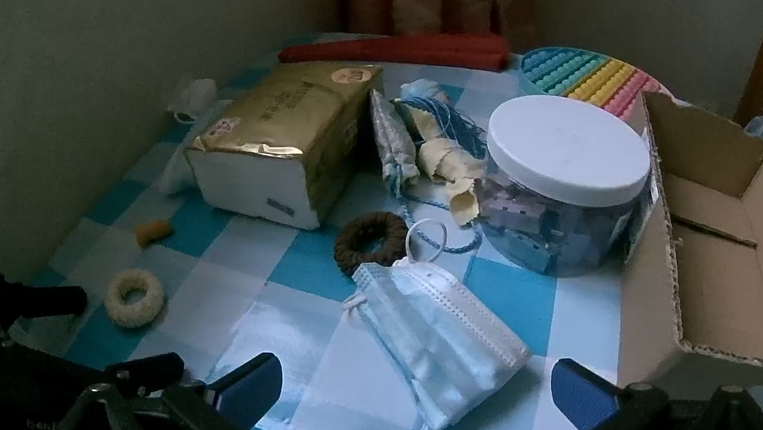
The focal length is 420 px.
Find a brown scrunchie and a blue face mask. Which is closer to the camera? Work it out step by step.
Brown scrunchie: at (372, 241), depth ≈ 25.2 cm
Blue face mask: at (439, 327), depth ≈ 18.3 cm
Compare the depths: 18.3 < 25.2
Closer: blue face mask
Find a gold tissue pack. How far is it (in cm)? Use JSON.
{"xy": [281, 147], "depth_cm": 22.3}
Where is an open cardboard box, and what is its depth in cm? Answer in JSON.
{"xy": [737, 237], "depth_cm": 25.5}
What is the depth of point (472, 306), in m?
0.188
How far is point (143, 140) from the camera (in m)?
0.332
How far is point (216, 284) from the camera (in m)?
0.232
